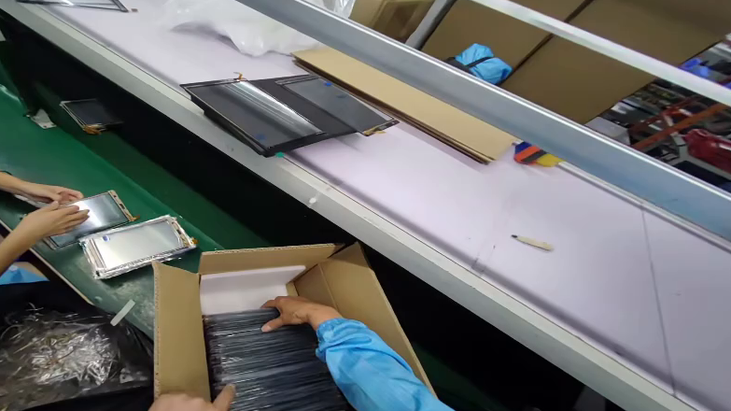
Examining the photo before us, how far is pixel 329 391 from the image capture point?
498mm

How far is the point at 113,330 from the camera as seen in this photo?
657 millimetres

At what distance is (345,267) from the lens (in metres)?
0.562

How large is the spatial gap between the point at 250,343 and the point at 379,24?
4.679 feet

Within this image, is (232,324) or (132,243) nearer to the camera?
(232,324)

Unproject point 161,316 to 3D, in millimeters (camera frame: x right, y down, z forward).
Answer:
(-271, 201, 320)

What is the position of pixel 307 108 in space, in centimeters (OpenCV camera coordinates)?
(-9.5, -20.4, 47.5)

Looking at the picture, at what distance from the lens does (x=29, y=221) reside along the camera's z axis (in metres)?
0.438

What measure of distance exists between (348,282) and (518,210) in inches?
13.78

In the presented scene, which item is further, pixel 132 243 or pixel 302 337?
pixel 132 243

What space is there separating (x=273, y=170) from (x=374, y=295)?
32.2 centimetres

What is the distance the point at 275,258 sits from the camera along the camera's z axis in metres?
0.512

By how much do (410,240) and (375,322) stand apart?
195mm

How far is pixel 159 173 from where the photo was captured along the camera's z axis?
0.813 meters

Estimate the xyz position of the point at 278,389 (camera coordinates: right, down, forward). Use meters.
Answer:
(-0.148, 0.434, 0.464)

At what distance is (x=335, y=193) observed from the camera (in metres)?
0.434

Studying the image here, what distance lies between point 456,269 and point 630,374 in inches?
10.06

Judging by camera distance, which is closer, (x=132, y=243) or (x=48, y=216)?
(x=48, y=216)

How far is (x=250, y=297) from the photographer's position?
2.230ft

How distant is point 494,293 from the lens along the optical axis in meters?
0.435

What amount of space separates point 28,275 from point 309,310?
880 millimetres
